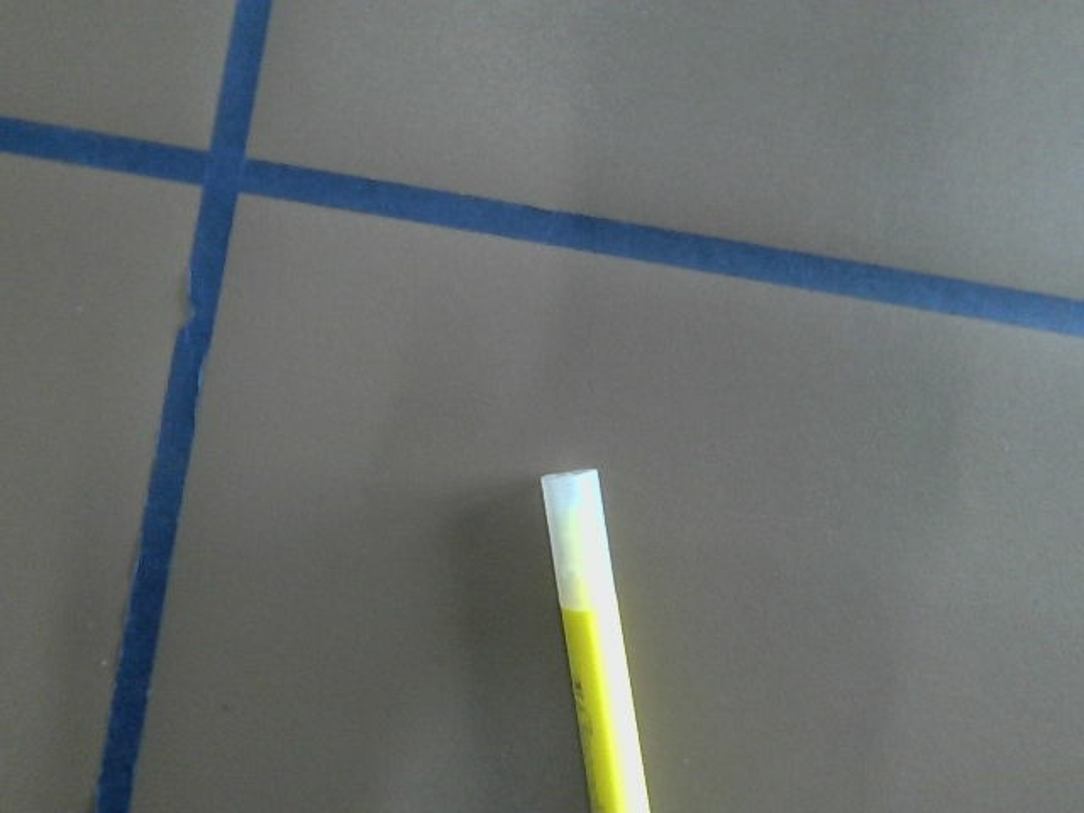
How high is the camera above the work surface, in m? 0.221
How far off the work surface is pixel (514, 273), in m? 0.000
